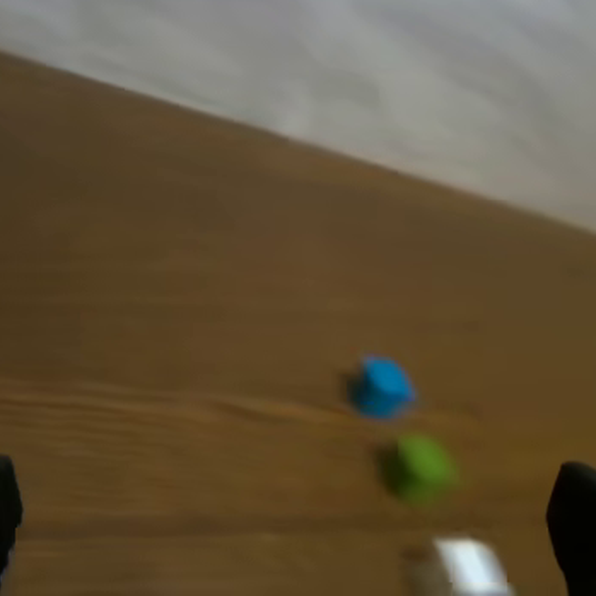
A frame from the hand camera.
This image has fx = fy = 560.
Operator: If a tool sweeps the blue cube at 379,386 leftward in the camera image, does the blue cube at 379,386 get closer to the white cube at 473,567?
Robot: no
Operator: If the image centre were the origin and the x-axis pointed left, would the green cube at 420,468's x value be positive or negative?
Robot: negative
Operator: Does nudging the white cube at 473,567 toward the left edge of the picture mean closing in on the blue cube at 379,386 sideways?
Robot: yes
